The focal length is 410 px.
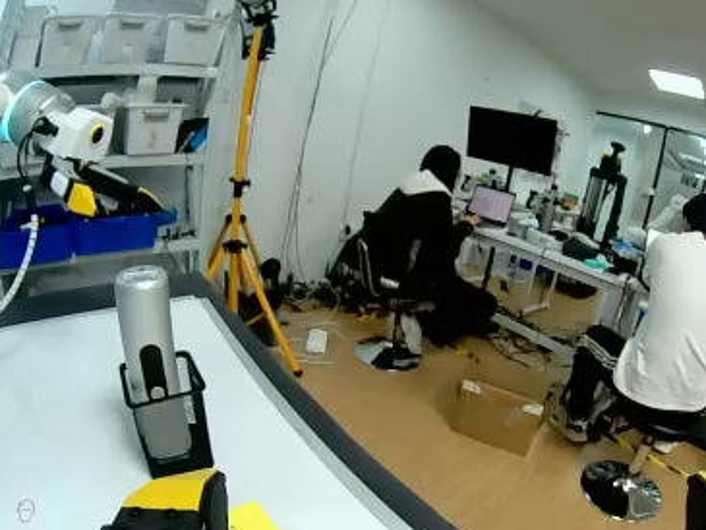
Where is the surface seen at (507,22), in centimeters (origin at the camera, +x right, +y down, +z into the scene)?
(140.6, -256.1, 346.3)

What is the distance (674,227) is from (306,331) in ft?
8.27

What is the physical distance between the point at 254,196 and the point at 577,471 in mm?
2434

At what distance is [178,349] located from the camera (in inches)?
22.60

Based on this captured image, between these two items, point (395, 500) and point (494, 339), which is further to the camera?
point (494, 339)

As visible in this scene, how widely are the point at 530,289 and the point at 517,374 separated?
182.9 cm

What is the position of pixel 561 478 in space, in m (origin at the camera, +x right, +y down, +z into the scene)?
(0.782, 0.842, 1.281)

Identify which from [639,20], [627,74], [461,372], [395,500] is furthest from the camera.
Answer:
[627,74]

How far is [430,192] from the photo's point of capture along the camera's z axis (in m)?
1.89

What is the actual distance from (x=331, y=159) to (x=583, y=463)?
98.89 inches

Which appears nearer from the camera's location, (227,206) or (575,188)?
(227,206)

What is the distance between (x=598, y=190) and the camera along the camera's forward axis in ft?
11.82

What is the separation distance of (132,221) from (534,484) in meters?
2.06

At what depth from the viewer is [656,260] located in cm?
108.8

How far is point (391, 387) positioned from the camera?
1.89 meters

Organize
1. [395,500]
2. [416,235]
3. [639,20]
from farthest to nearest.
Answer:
[639,20] → [416,235] → [395,500]

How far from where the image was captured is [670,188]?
4190mm

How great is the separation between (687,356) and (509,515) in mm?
814

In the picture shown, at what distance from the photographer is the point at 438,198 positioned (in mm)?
1887

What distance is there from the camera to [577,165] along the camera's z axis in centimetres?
483.4

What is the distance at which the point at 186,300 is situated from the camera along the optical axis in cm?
73.8

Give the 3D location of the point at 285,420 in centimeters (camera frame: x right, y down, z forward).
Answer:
(-8.5, 17.6, 44.8)

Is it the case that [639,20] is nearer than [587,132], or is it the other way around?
[639,20]
